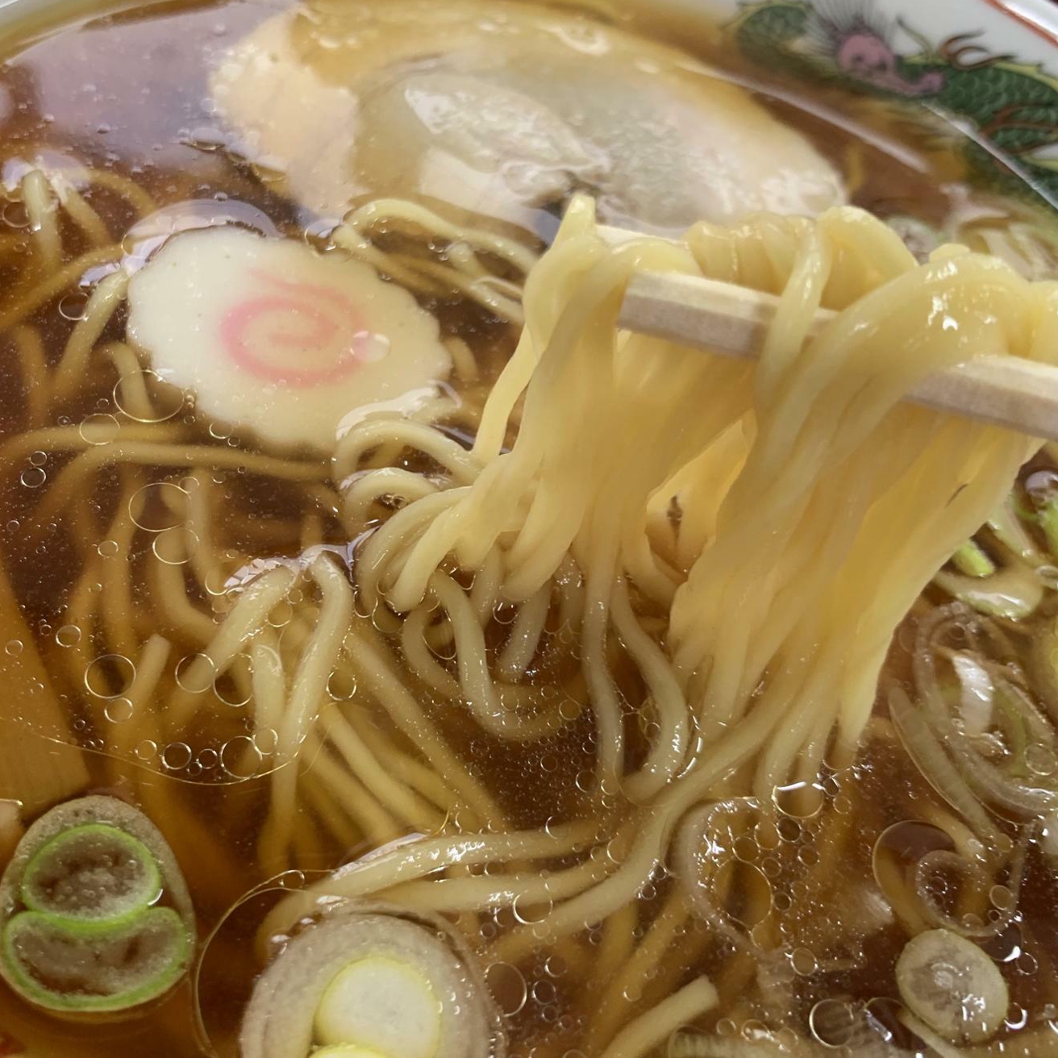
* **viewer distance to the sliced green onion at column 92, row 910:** 15.4 centimeters
